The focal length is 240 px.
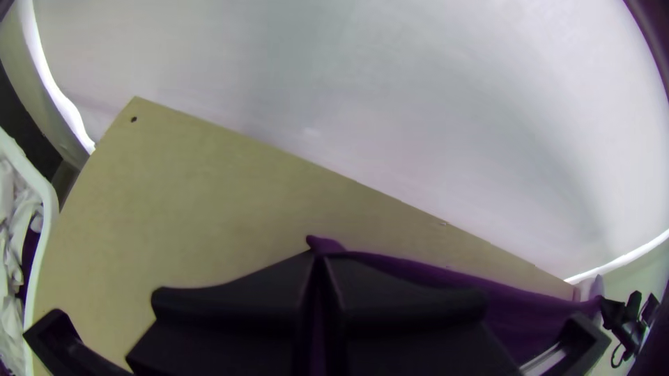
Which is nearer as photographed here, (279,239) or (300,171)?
(279,239)

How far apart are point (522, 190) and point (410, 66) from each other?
0.844ft

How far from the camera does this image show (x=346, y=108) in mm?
237

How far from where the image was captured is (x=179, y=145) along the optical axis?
0.587ft

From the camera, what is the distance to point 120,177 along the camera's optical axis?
0.496 feet

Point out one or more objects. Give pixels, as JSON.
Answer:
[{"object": "shirt", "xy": [419, 271]}]

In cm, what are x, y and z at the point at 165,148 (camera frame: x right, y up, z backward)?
(-13.0, 3.8, -17.4)

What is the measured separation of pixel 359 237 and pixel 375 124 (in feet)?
0.407

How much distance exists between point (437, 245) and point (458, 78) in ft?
0.527

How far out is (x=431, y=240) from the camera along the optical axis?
0.705ft

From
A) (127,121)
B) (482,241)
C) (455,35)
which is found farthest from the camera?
(482,241)

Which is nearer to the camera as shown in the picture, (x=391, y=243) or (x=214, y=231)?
(x=214, y=231)

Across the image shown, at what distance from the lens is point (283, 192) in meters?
0.191

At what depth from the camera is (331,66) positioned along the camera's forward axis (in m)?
0.196

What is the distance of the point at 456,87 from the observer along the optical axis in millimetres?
177

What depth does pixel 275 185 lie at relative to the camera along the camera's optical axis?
0.191 metres

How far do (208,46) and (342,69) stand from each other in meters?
0.135

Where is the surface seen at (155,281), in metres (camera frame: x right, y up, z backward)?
(-0.115, -0.063, -0.134)
